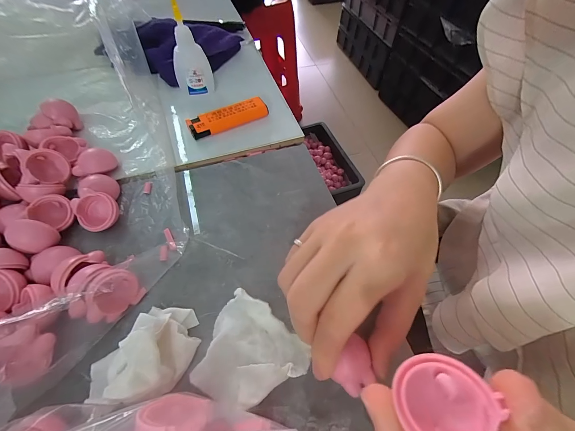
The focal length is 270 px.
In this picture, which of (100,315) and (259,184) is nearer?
(100,315)

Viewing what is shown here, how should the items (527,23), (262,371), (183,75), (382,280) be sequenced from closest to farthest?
(382,280) → (262,371) → (527,23) → (183,75)

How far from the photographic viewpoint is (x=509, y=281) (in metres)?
0.188

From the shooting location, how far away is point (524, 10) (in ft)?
0.608

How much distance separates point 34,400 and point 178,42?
0.945 ft

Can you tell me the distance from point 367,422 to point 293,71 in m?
1.442

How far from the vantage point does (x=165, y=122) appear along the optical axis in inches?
10.67

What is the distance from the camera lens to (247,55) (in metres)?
0.351

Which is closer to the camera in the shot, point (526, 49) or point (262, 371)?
point (262, 371)

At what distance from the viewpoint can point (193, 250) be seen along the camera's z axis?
0.209 m

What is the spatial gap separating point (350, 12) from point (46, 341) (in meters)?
2.099

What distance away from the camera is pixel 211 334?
178mm

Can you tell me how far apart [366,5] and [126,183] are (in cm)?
179.7

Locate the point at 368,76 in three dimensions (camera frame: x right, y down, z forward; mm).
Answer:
(498, -856, 1671)

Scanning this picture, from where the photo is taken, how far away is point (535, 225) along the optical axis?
18.6 cm

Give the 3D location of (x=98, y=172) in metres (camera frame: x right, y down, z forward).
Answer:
(-0.159, -0.036, 0.229)

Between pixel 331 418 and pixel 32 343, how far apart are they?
17.6cm

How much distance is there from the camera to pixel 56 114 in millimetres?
252

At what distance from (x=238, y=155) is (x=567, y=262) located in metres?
0.254

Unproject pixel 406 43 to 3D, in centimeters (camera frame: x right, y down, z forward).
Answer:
(53.3, -76.9, 121.4)

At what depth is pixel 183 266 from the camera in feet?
0.660

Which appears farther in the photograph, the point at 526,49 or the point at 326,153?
the point at 326,153

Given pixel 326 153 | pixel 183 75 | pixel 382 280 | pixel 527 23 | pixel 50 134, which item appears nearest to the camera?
pixel 382 280
